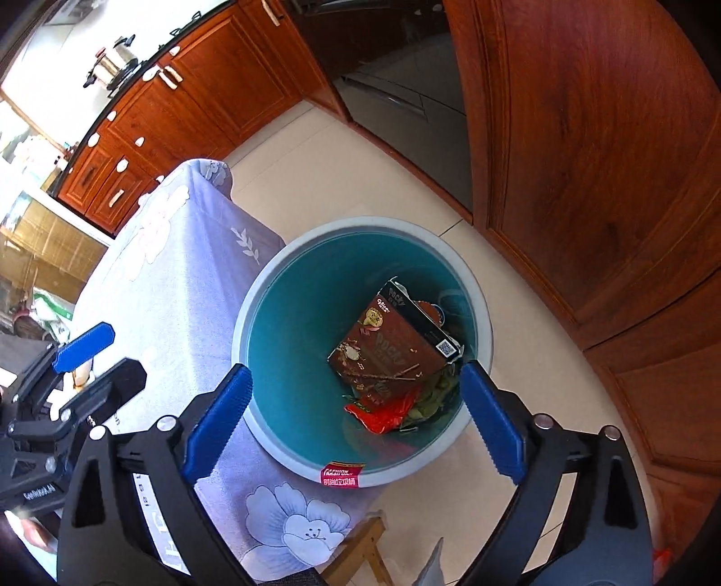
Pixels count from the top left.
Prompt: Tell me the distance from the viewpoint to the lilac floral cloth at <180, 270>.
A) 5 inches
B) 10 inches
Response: B

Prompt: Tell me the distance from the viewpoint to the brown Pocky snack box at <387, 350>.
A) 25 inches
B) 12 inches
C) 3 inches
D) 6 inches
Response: B

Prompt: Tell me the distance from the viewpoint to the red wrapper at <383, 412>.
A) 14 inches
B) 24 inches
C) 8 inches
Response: A

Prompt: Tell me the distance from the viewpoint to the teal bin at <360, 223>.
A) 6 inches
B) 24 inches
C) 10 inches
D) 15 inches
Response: C

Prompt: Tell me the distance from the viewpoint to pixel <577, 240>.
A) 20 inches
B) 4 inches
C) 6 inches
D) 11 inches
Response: D

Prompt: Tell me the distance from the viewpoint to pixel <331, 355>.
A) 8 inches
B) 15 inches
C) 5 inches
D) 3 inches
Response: B

